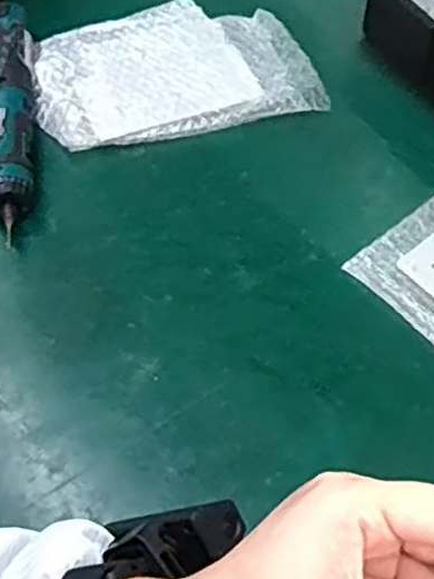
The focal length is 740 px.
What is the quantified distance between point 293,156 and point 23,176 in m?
0.235

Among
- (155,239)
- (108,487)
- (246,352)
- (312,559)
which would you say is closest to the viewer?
(312,559)

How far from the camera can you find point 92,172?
0.659 metres

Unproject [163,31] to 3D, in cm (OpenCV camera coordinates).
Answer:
(-5.4, -25.6, 74.6)

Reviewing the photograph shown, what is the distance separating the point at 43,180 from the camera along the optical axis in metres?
0.642

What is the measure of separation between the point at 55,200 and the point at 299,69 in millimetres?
275

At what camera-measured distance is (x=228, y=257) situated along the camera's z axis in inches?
23.97

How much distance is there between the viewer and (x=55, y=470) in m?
0.502

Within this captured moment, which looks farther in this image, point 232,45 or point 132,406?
point 232,45

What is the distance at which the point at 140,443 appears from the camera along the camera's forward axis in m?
0.514

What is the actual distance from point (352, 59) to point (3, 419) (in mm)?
491

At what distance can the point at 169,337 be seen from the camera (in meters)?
0.566

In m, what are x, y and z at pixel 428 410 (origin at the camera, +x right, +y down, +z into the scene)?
(0.152, 0.087, 0.533)

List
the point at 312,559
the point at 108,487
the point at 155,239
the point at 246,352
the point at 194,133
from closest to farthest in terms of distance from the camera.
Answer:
1. the point at 312,559
2. the point at 108,487
3. the point at 246,352
4. the point at 155,239
5. the point at 194,133

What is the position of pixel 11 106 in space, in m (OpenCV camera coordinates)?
(-0.181, -0.161, 0.659)

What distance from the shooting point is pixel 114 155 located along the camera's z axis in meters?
0.669

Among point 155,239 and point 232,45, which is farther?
point 232,45

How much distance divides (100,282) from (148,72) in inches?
9.21

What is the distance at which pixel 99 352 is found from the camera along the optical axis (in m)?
0.558

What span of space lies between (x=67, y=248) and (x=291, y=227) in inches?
7.37

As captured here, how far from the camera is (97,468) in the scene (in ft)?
1.650

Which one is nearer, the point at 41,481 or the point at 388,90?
the point at 41,481

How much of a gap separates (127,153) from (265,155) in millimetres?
124
